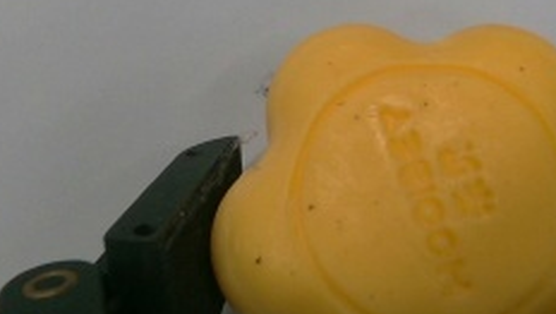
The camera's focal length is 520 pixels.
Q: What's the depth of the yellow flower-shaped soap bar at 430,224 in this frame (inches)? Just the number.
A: 2.3
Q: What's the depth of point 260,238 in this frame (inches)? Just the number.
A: 2.5
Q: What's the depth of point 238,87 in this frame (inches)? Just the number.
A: 4.6
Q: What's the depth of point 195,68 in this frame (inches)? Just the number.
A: 4.7
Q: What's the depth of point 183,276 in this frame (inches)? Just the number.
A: 2.9
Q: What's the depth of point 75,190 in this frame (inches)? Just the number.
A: 4.6
